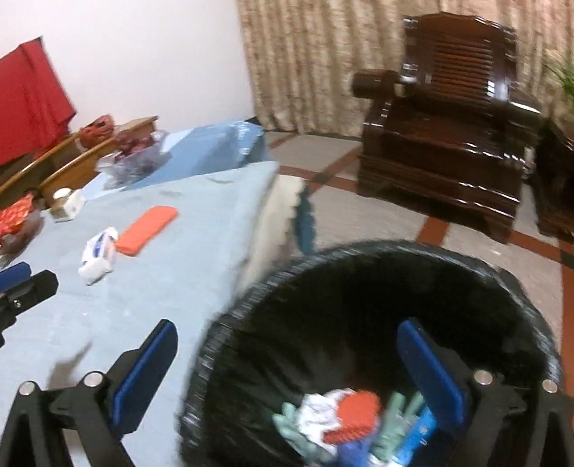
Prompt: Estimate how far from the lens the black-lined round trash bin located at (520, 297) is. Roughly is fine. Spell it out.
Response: nineteen centimetres

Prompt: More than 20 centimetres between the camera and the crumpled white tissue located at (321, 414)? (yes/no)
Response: yes

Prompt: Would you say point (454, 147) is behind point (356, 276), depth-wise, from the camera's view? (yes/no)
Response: yes

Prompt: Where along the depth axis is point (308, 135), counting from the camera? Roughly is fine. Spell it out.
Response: two hundred thirty centimetres

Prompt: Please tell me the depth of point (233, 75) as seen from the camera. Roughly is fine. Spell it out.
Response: two hundred twenty-four centimetres

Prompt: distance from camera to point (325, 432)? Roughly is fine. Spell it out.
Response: twenty-eight centimetres

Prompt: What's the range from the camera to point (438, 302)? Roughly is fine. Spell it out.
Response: twenty-seven centimetres

